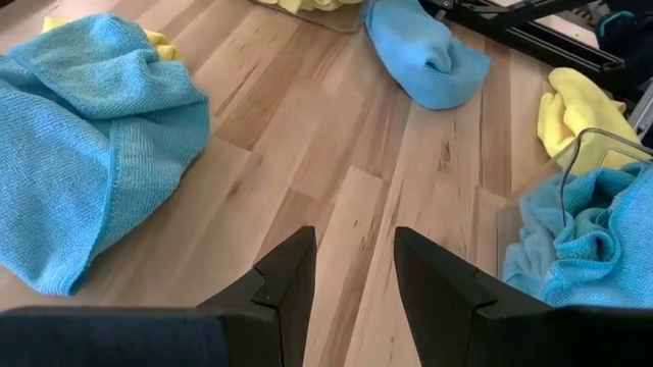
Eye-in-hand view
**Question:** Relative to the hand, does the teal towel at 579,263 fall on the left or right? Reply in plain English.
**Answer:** Right.

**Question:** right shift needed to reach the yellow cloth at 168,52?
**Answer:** Nope.

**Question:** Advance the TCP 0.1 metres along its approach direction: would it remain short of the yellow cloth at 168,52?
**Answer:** Yep.

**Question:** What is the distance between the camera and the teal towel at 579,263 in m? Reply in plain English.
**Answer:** Close to 0.20 metres.

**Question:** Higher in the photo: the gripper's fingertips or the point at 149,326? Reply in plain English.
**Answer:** In the photo, the gripper's fingertips appear higher than the point at 149,326.

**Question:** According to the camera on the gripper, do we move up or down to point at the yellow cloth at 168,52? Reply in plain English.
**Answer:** Shift up.

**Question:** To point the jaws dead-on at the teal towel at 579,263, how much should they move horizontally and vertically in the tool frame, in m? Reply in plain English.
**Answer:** The gripper should go 0.14 metres right and 0.06 metres down.

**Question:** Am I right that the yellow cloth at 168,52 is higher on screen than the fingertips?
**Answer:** Yep.

